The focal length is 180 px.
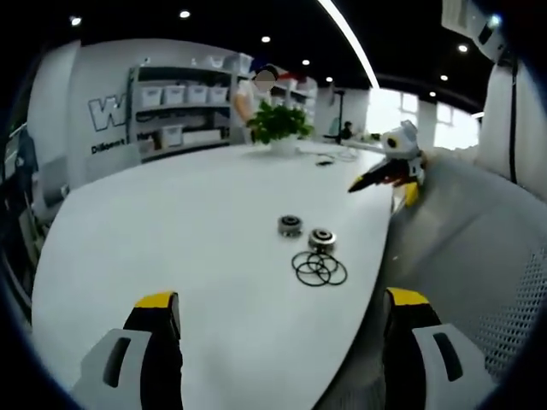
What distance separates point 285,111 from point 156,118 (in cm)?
220.9

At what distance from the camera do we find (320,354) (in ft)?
0.406

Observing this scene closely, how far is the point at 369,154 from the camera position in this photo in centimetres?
145.2

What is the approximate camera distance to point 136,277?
179 millimetres

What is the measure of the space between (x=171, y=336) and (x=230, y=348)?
0.297 ft

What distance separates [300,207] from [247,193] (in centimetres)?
14.3

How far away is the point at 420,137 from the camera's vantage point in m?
3.384

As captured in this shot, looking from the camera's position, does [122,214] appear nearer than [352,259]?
No

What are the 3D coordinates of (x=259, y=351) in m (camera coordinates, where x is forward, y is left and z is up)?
(0.126, 0.017, -0.127)

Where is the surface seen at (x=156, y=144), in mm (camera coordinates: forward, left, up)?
(1925, 1617, 871)

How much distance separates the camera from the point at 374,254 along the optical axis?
0.254 meters

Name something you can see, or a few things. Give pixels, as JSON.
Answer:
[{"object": "rings", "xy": [319, 269]}]

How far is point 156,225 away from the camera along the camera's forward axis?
0.297 metres

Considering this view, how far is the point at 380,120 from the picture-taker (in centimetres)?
386.3

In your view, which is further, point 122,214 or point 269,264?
point 122,214

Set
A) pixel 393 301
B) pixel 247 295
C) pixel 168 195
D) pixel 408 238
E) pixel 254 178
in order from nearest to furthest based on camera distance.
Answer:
1. pixel 393 301
2. pixel 247 295
3. pixel 408 238
4. pixel 168 195
5. pixel 254 178

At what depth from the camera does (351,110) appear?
4206 millimetres

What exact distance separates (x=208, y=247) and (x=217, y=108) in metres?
2.950
